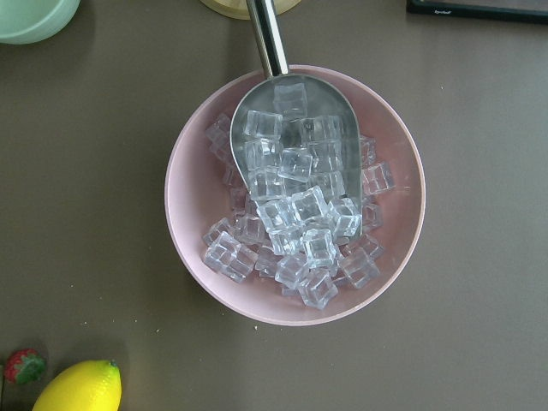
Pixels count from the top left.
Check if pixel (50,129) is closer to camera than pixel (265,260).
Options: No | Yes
No
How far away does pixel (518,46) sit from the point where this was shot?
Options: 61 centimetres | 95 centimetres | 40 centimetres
40 centimetres
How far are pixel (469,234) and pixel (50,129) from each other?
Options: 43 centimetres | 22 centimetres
43 centimetres
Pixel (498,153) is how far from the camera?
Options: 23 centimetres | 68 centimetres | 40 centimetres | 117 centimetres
40 centimetres
